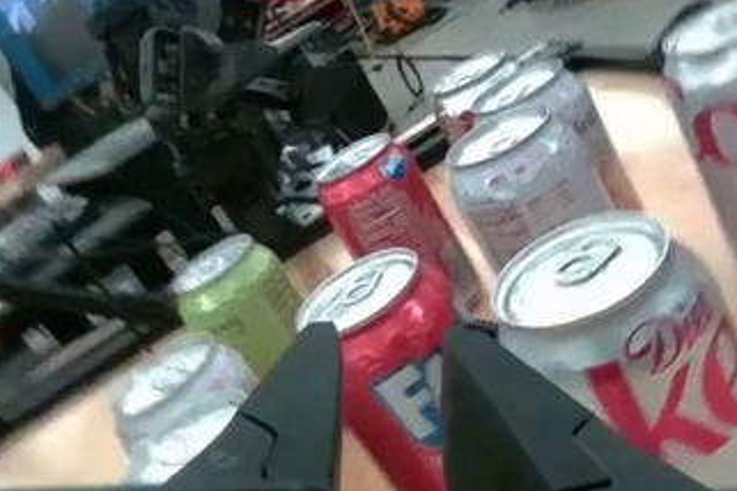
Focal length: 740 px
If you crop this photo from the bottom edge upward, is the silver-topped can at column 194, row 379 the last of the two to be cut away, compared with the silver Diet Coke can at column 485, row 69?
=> No
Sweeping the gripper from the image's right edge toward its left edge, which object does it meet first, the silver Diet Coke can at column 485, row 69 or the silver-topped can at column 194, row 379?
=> The silver Diet Coke can
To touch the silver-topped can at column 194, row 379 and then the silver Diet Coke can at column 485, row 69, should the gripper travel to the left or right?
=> Right
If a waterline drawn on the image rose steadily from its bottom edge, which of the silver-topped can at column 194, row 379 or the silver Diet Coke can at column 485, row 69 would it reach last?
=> The silver Diet Coke can
